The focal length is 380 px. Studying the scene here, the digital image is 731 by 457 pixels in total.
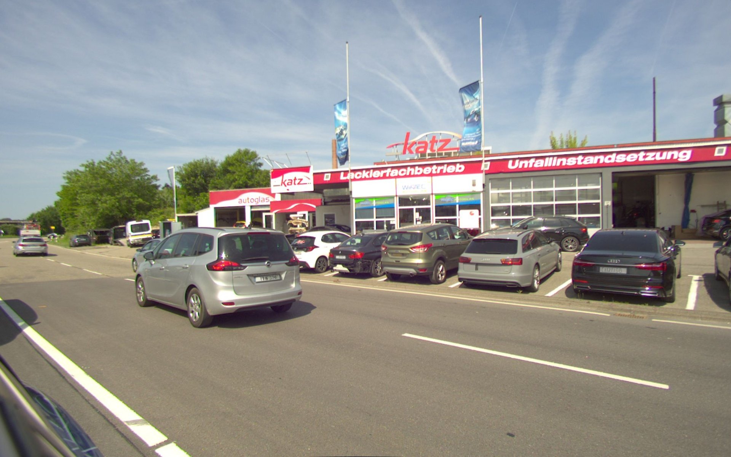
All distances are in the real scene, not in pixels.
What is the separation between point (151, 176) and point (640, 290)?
197ft

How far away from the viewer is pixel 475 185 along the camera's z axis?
2048 centimetres

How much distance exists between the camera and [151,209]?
191ft

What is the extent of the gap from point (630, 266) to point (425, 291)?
14.6 feet

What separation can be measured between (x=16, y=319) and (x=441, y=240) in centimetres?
987

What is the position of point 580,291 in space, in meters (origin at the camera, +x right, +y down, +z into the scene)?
(5.02, 1.41, 8.66)

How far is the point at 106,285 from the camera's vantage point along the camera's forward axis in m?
12.2

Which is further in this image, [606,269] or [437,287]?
[437,287]

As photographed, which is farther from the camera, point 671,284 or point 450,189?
point 450,189

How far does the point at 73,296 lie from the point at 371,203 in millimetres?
15393

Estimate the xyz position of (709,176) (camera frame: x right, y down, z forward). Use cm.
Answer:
(2040, -287, 2216)

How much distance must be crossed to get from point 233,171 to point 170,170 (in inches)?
322

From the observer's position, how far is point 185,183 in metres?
49.4

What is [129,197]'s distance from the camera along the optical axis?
5164cm

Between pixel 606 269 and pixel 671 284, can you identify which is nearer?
pixel 671 284

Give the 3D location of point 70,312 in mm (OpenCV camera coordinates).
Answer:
(-5771, 1660, 7576)

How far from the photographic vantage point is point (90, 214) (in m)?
51.4

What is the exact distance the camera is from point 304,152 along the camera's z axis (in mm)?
22957

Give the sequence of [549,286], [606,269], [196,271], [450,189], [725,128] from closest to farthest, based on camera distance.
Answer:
[196,271] < [606,269] < [549,286] < [450,189] < [725,128]

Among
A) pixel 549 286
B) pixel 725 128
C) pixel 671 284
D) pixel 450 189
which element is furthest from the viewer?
pixel 725 128

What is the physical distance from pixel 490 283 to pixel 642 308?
9.68 ft

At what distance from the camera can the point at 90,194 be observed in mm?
53297

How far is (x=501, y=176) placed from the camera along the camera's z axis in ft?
66.0
